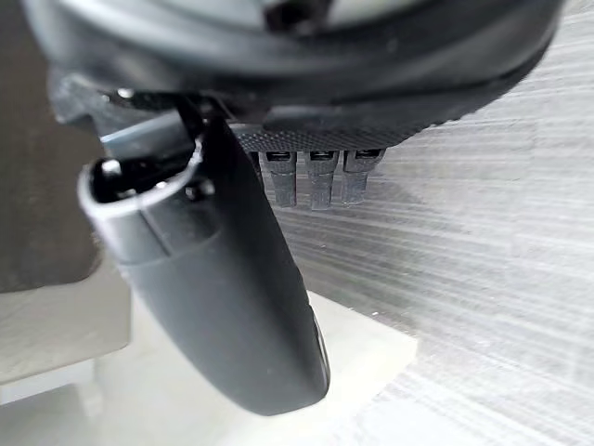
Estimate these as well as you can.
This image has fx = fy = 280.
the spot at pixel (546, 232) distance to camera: 47.9 centimeters.
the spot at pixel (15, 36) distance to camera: 18.0 centimeters.
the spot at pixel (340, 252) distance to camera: 76.4 centimeters.
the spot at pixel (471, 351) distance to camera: 56.3 centimeters.
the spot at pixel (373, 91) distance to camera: 4.8 centimeters.
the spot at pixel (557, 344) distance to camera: 47.4 centimeters.
